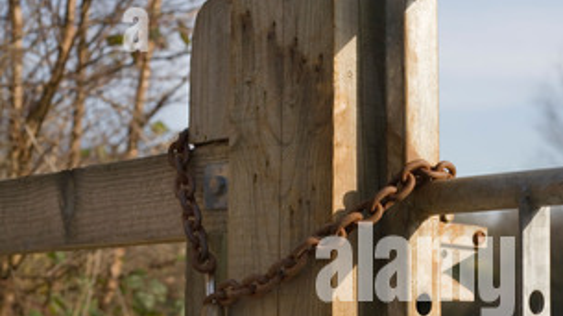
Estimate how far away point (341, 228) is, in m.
1.973
